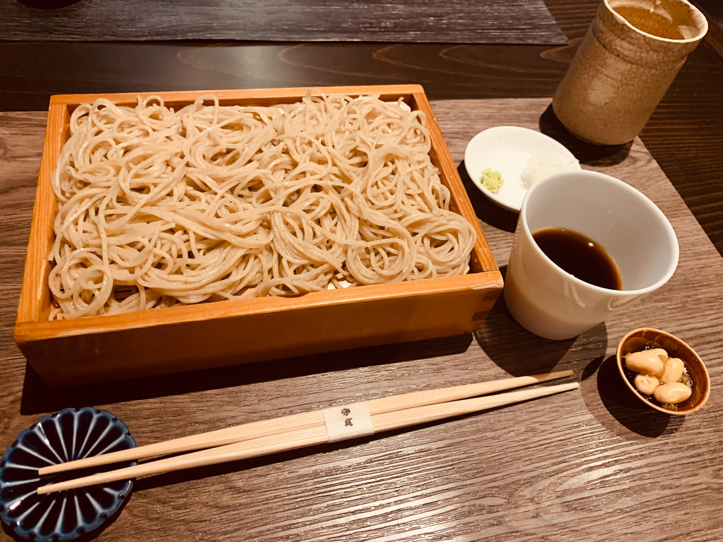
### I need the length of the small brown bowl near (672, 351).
My estimate is 4.5 centimetres.

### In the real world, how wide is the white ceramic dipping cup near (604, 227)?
It's about 7.8 centimetres across.

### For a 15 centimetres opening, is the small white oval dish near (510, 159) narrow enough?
Yes.

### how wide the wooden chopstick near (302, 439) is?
Close to 0.7 centimetres.

